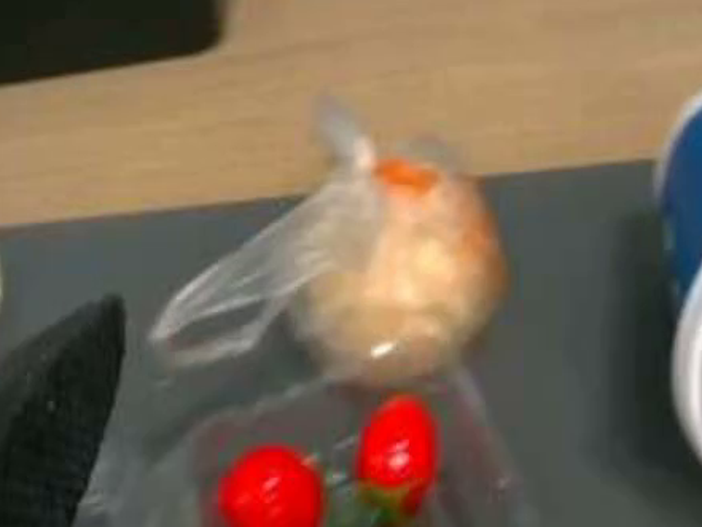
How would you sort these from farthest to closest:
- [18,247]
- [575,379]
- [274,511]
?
[18,247]
[575,379]
[274,511]

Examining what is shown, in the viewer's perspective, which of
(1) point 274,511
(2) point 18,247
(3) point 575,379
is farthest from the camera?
(2) point 18,247

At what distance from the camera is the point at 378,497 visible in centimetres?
24.5

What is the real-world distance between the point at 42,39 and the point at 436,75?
0.872 ft

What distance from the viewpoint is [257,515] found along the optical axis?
0.245m

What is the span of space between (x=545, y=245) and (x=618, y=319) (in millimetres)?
48

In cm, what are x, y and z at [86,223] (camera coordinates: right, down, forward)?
(-13.9, -1.5, 41.1)

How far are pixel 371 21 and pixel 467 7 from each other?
2.58 inches

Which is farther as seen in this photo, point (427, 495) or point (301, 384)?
point (301, 384)

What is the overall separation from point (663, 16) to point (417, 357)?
0.980 ft

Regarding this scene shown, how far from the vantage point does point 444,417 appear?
277mm

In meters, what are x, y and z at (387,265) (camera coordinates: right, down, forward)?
(0.014, 0.001, 0.284)

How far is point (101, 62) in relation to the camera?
0.534 metres

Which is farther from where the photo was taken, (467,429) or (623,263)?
(623,263)

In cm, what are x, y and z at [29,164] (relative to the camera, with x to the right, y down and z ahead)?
(-19.3, -4.4, 46.8)

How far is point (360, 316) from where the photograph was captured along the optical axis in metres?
0.282

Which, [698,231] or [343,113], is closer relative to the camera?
[698,231]

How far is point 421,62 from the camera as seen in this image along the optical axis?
1.589ft

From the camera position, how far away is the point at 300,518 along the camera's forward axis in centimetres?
24.7

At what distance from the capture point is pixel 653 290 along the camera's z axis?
0.321m

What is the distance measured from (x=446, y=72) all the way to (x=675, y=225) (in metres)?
0.221

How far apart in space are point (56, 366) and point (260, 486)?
15.2 centimetres

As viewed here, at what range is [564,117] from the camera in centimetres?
42.0
